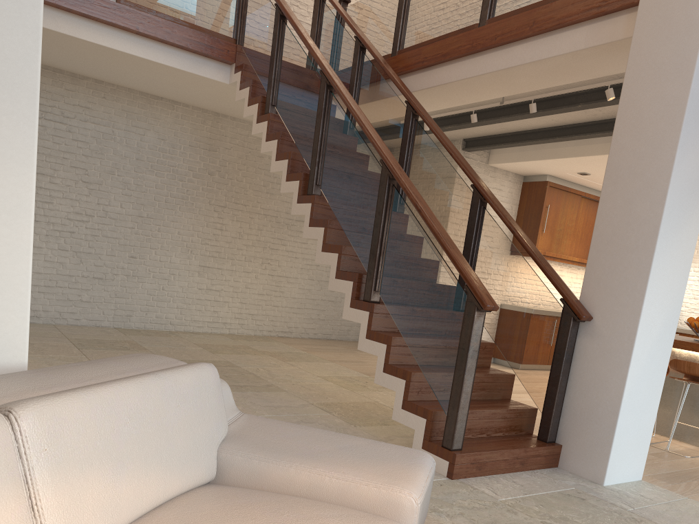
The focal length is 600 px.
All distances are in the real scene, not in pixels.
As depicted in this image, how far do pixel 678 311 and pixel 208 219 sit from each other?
5941 mm

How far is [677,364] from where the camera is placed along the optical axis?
492 cm

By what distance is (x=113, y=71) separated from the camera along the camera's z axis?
22.7 feet

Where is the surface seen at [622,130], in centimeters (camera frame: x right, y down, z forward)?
(171, -81, 397)

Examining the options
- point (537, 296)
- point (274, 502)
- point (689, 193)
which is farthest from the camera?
point (537, 296)

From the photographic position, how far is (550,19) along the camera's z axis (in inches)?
189

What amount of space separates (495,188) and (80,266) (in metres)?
5.65

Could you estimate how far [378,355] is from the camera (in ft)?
13.4

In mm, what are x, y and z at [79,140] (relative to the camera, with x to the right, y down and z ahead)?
(-3115, -1370, 7292)

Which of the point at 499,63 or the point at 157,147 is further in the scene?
the point at 157,147

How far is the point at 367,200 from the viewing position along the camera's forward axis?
4.50 meters

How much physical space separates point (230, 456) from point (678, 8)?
363 cm

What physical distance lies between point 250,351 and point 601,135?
4598mm

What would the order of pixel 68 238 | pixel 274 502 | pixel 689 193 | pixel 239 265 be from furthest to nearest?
pixel 239 265 > pixel 68 238 > pixel 689 193 > pixel 274 502

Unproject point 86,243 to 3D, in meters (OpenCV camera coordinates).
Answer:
(-3.16, -0.21, 7.36)

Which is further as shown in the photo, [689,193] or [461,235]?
[461,235]

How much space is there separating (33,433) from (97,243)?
664 cm

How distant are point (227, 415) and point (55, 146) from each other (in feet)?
19.8

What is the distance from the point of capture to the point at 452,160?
28.2 ft

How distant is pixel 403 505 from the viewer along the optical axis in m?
1.76

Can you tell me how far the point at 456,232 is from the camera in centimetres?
498

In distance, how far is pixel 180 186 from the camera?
7.96m

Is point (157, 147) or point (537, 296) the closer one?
point (537, 296)
